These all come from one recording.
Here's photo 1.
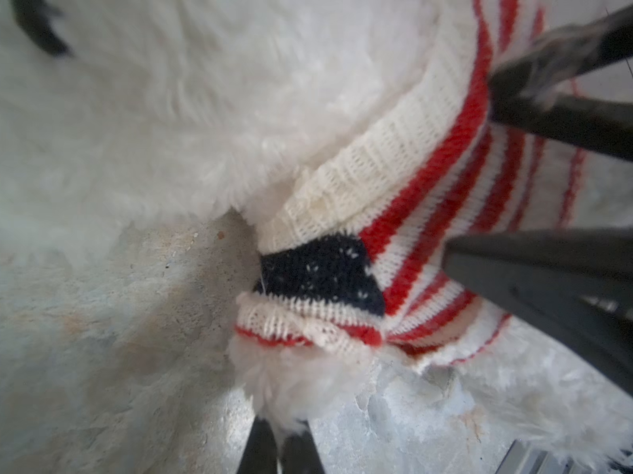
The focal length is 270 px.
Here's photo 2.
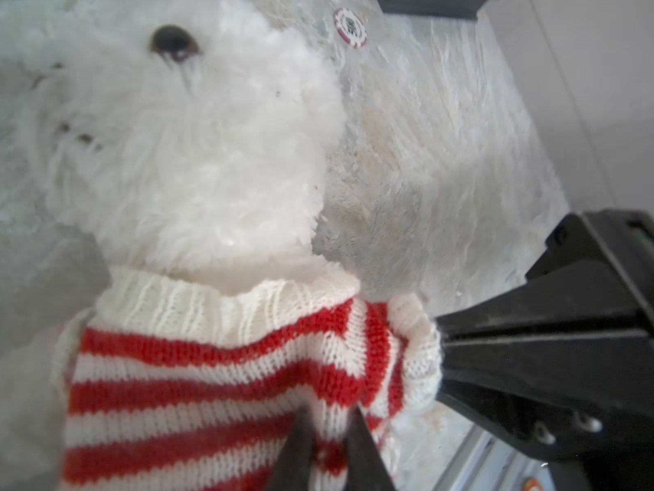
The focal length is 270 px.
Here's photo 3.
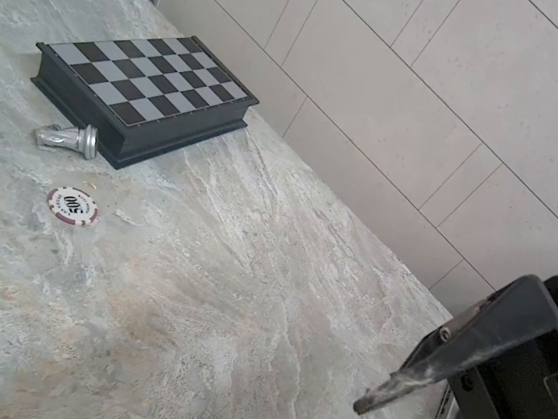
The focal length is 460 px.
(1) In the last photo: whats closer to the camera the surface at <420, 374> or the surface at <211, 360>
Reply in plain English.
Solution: The surface at <420, 374> is nearer the lens.
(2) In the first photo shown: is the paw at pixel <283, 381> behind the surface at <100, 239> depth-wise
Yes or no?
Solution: no
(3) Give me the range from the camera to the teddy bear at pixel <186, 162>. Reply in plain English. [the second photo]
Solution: That's 9.4 centimetres.
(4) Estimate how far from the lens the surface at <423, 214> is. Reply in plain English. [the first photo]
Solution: Looks like 8.9 centimetres.
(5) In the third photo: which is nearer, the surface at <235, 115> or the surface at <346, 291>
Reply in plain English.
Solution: The surface at <346, 291>, by the look of it.
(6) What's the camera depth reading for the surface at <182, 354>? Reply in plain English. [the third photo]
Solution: About 36.6 centimetres from the camera.
